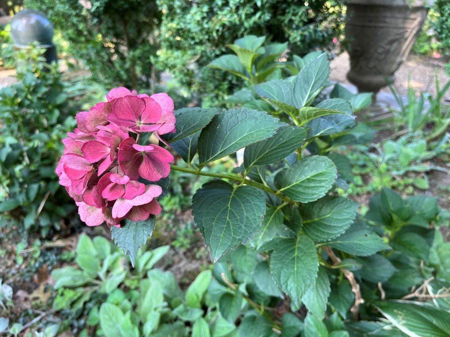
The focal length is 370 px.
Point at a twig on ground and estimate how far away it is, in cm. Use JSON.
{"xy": [350, 281], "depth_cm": 55.2}
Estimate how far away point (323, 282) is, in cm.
49.7
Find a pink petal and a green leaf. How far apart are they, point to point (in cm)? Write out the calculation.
Pink petal: pixel (165, 112), depth ≈ 35.2 cm
Green leaf: pixel (235, 133), depth ≈ 37.6 cm
Offset across the image ≈ 6.9 cm
Depth offset = 37.6 − 35.2 = 2.4 cm
Straight-line distance = √(offset across the image² + depth offset²) = √(6.9² + 2.4²) = 7.3 cm
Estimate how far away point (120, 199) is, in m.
0.34
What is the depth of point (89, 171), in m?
0.33
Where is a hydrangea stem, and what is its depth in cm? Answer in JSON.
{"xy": [233, 178], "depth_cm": 41.0}
